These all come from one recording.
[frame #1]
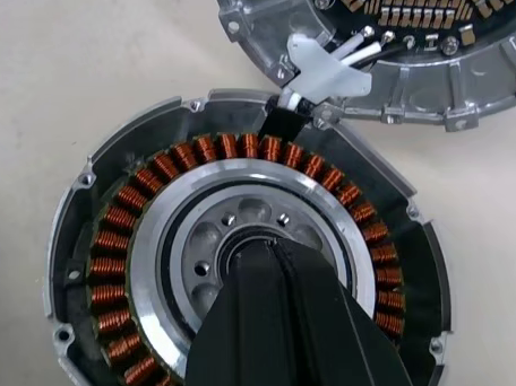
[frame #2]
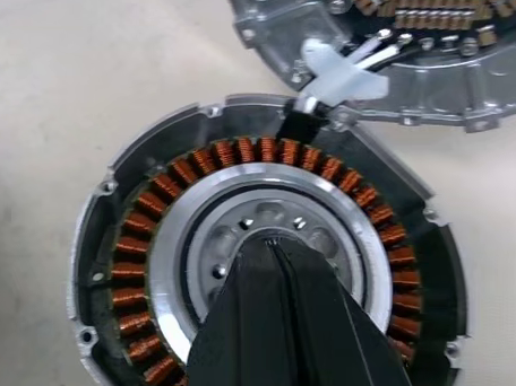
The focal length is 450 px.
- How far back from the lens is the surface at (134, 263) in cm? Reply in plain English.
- I'd estimate 10 cm.
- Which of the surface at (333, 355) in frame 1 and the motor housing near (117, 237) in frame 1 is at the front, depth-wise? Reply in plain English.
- It looks like the surface at (333, 355) in frame 1 is nearer.
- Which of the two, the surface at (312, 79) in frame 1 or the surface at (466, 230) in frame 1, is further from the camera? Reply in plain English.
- The surface at (466, 230) in frame 1 is the more distant one.
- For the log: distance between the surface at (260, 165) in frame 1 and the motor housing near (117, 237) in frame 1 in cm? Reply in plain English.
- Roughly 4 cm in a straight line.
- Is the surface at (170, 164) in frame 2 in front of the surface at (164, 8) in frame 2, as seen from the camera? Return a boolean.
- true
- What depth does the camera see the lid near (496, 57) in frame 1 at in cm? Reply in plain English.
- About 11 cm from the camera.
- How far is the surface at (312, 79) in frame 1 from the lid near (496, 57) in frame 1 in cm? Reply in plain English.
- About 4 cm apart.
